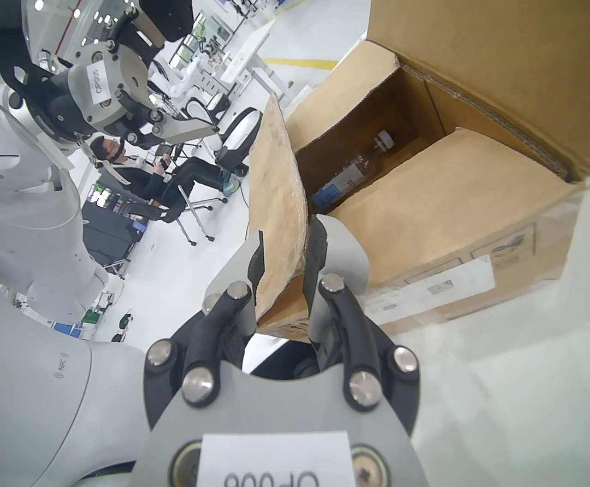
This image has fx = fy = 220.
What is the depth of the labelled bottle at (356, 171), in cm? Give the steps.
Physical size ≈ 15.8 cm
Opposite edges: (317, 206), (392, 140)
Size in pixels = √((392 - 317)² + (206 - 140)²) = 100 px
Distance = focal length × physical size / size in pixels = 220 × 15.8 / 100 = 34.8 cm
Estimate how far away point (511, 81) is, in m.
0.115
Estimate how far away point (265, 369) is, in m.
0.721
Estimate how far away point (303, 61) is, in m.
2.501
